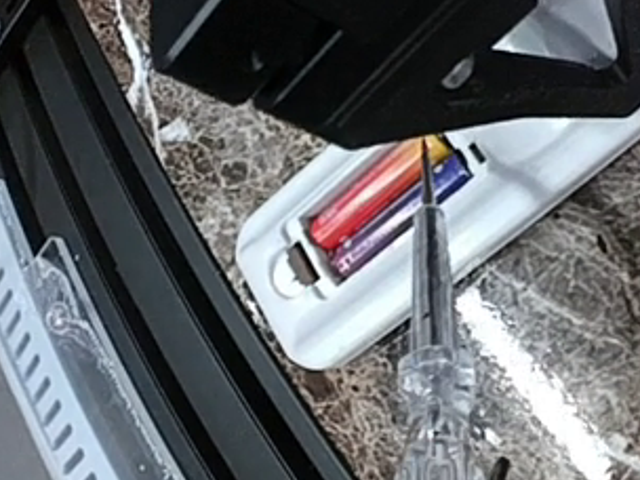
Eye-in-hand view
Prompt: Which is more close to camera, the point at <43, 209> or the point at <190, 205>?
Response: point at <190, 205>

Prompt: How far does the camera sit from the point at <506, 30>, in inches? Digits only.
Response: 3.8

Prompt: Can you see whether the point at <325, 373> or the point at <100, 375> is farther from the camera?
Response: point at <100, 375>

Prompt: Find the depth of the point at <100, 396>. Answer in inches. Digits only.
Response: 10.2

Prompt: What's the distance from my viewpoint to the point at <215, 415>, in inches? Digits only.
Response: 9.1

